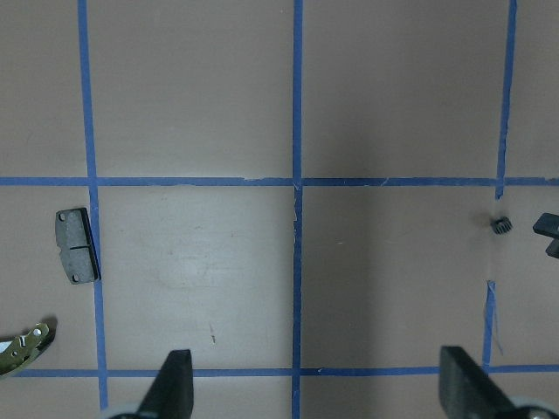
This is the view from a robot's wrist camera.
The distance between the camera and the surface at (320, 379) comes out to 20.1 inches.
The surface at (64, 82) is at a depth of 17.9 inches.
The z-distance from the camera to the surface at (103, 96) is 18.0 inches.
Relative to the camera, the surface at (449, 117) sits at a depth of 18.5 inches.
